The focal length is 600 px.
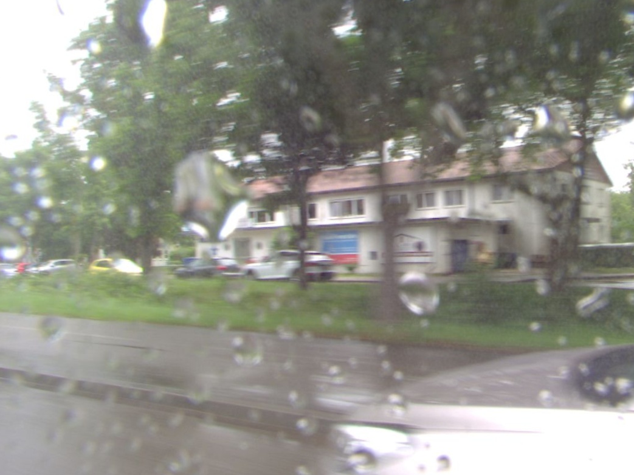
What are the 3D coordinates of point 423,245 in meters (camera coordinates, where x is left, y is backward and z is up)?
(-5.84, -32.13, -0.39)

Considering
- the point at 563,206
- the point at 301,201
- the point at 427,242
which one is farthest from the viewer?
the point at 427,242

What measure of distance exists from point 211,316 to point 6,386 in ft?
16.1

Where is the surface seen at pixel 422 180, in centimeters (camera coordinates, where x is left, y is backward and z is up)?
(-168, -943, 87)

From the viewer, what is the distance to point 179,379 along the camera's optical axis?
23.9 ft

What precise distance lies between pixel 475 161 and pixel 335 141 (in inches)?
838

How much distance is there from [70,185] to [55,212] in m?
21.3

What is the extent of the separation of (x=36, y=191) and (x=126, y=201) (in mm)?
7212

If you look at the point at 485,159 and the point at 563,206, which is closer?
the point at 563,206

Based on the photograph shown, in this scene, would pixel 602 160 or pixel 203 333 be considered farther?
pixel 602 160

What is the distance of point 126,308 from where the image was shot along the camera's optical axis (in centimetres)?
1524

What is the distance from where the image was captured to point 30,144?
37.0 m

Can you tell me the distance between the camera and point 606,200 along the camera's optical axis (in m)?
45.0

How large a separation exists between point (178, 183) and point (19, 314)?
13.4 meters

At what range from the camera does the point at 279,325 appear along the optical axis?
11239 millimetres

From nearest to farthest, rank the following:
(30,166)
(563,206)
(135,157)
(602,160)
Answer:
(563,206) → (135,157) → (30,166) → (602,160)

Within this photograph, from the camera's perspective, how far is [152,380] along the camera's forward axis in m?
7.44

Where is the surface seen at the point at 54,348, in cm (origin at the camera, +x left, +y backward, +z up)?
(417, -1029, -174)

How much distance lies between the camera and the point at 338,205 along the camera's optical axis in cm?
5245

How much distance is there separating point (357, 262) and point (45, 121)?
22.6 metres

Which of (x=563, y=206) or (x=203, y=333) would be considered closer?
(x=203, y=333)

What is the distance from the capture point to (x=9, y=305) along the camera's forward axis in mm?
18518

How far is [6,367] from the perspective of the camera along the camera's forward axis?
30.3ft
